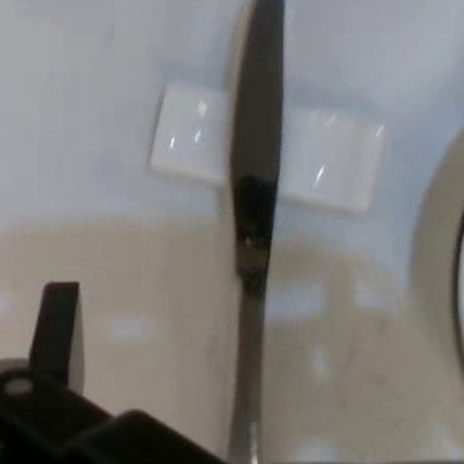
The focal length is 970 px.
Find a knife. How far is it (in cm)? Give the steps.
Location: (261, 80)
Edges: (233, 202), (274, 204)
Size in pixels = sqrt((274 - 233)^2 + (204 - 202)^2) = 41 px
True size ≈ 1.4 cm
Distance = focal length * true size / size in pixels = 970 * 1.4 / 41 = 33.1 cm
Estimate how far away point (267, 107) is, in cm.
32.3
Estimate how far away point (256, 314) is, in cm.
32.5
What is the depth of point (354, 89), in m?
0.330
